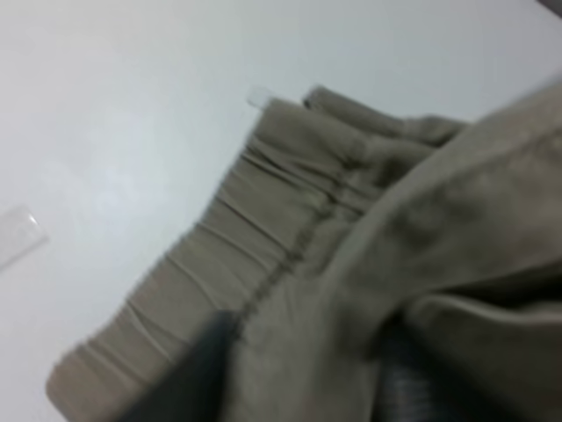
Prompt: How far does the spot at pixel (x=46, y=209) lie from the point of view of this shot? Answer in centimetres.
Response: 22.4 cm

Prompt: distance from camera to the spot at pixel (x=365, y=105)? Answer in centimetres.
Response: 24.6 cm

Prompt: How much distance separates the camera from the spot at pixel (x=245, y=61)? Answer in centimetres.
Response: 24.9 cm

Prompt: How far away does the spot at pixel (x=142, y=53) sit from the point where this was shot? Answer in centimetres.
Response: 24.8 cm

